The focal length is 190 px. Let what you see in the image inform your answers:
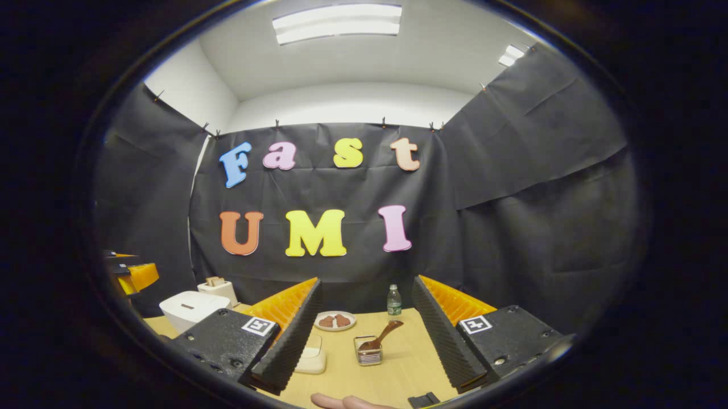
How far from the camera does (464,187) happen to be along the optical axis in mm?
987

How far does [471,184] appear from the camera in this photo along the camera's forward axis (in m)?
0.93

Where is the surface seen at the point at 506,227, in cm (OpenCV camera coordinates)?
(67.1, 10.5, 66.3)

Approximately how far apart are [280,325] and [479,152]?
1121 millimetres

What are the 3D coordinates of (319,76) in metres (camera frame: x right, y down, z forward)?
(-0.506, -1.709, 1.527)

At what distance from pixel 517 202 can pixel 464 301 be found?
0.81m

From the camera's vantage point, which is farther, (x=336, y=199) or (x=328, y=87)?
(x=328, y=87)

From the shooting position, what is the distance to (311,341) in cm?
48.0

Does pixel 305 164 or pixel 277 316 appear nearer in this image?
pixel 277 316

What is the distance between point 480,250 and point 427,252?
12.46 inches

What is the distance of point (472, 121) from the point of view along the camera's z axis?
2.775 feet

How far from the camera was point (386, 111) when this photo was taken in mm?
1512

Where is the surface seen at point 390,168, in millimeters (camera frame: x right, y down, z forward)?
(164, -278, 1104)

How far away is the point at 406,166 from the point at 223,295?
134.6cm

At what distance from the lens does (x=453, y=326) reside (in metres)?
0.07

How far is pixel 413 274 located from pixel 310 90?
2251mm

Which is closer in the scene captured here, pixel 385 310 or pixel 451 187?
pixel 385 310

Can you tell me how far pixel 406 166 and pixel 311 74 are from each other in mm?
1704

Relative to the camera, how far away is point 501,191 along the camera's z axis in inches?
27.73

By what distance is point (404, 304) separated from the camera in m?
0.91

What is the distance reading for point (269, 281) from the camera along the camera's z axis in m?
0.86

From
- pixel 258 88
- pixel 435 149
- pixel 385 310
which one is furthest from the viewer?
pixel 258 88

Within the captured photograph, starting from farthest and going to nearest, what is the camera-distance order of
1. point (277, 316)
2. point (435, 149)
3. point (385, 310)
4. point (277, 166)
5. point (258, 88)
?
point (258, 88) > point (435, 149) > point (277, 166) > point (385, 310) > point (277, 316)
